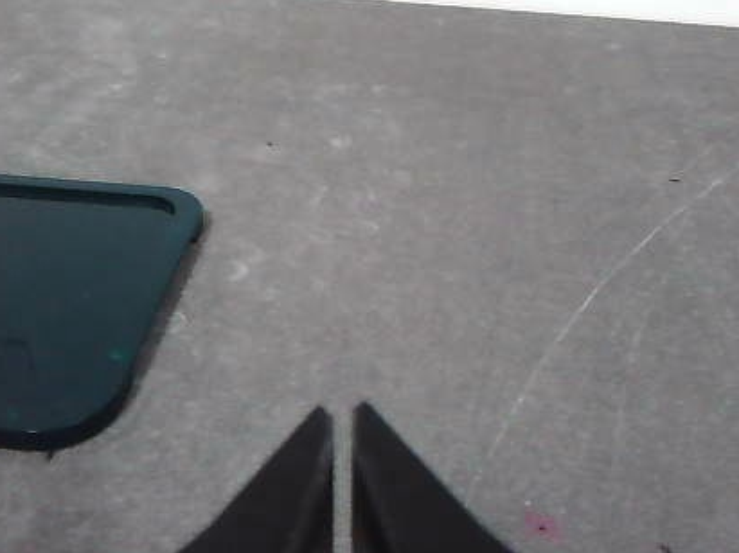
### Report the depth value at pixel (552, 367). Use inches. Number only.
12

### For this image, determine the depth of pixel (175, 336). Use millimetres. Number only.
315

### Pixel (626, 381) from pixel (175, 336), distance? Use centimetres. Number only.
17

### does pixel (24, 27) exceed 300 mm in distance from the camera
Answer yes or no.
Yes.

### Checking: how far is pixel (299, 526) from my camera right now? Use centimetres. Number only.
9

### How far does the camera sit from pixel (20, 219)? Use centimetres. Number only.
37

